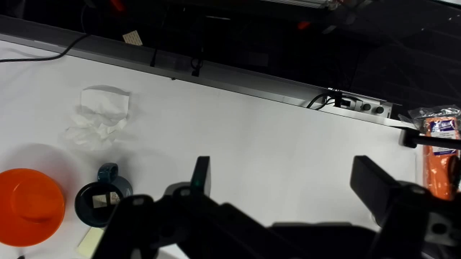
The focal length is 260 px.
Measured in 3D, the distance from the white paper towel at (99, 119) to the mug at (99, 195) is 18.7 cm.
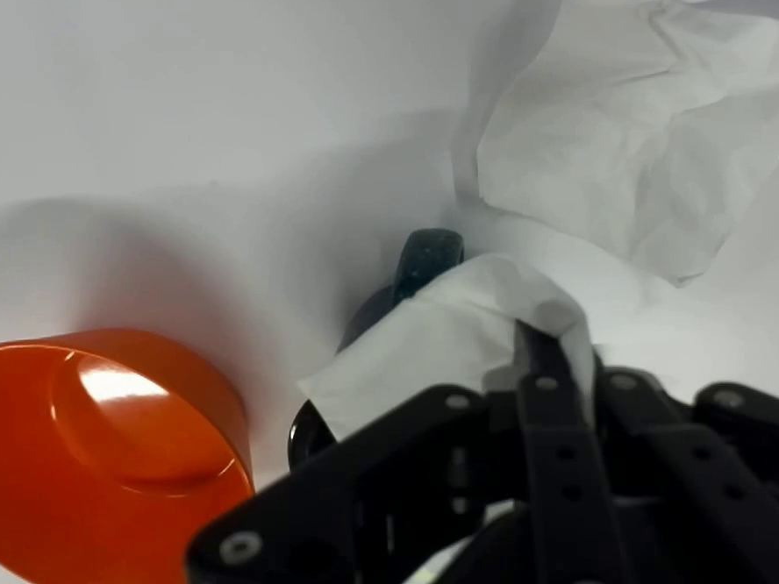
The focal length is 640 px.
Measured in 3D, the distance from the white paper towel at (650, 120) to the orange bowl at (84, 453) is 38.2 cm.
